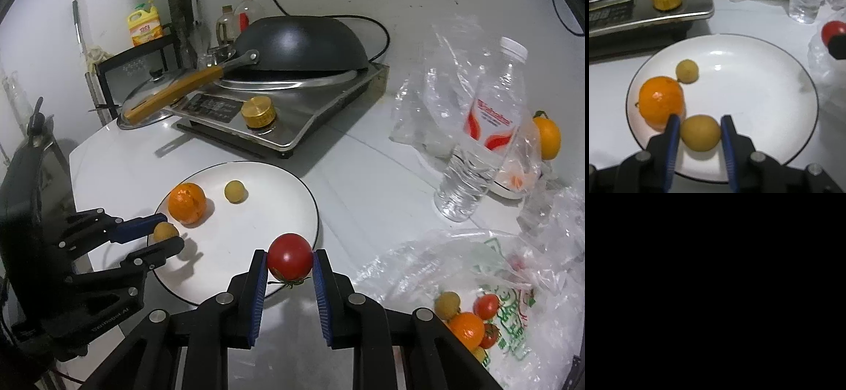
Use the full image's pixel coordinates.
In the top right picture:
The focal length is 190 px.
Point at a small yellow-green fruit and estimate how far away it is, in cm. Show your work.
Position in the image: (686, 71)
Edges: (687, 59), (687, 84)
Size in the image = 84 - 59 = 25 px
Actual size: about 2.7 cm
Depth = focal length * actual size / size in the image = 190 * 2.7 / 25 = 20.5 cm
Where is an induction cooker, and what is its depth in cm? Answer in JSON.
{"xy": [635, 16], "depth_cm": 22.0}
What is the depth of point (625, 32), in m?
0.25
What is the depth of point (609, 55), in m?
0.28
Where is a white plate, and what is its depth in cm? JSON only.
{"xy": [762, 90], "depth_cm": 19.2}
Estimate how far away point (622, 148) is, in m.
0.16
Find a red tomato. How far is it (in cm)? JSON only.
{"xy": [832, 31], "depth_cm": 11.5}
